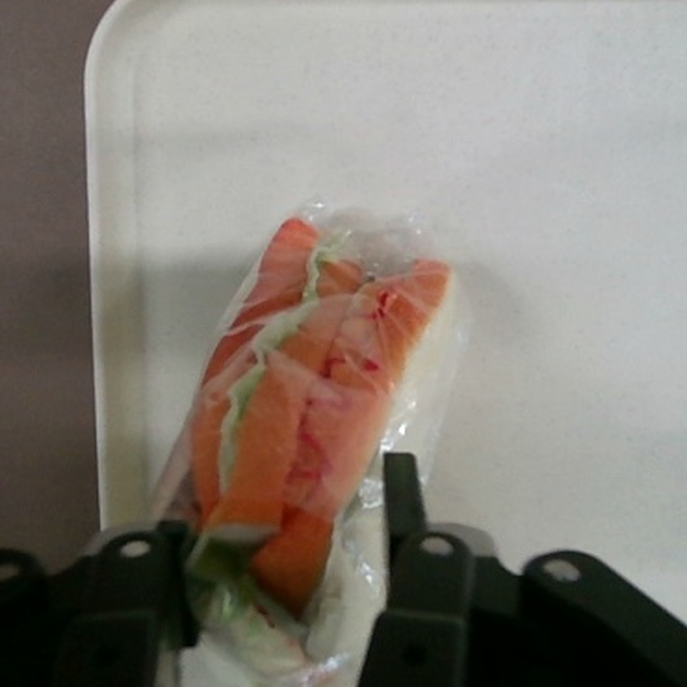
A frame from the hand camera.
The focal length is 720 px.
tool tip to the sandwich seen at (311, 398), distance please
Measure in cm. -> ~2.7 cm
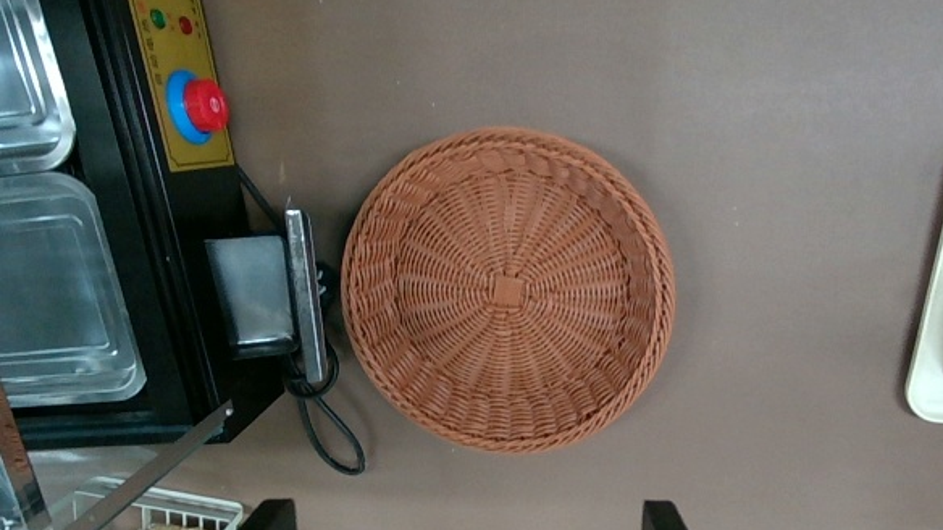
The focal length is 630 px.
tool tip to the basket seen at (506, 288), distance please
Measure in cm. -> ~42.3 cm
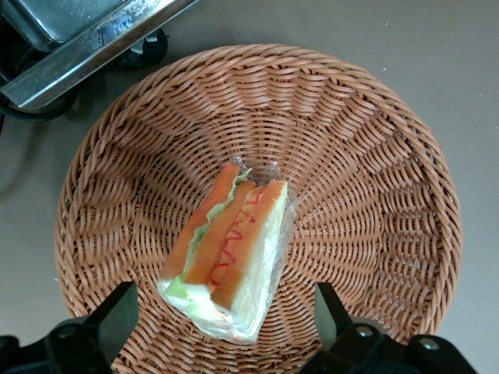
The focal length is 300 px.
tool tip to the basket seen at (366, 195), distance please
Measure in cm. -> ~14.9 cm
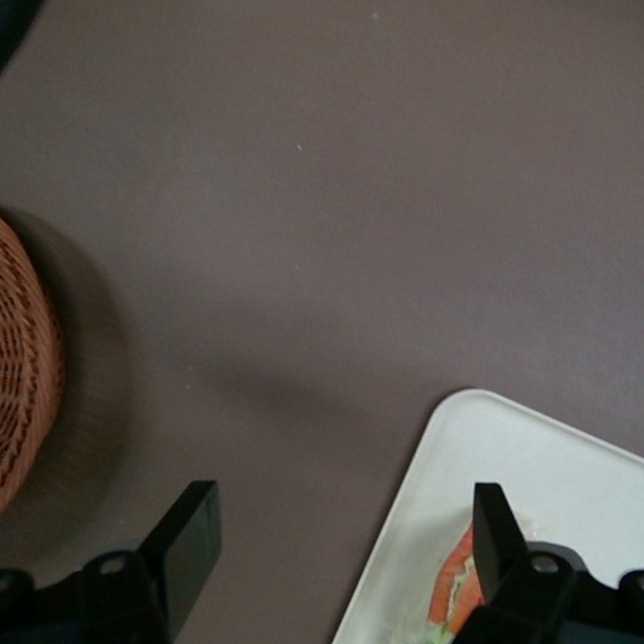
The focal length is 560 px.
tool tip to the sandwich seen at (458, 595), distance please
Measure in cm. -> ~18.9 cm
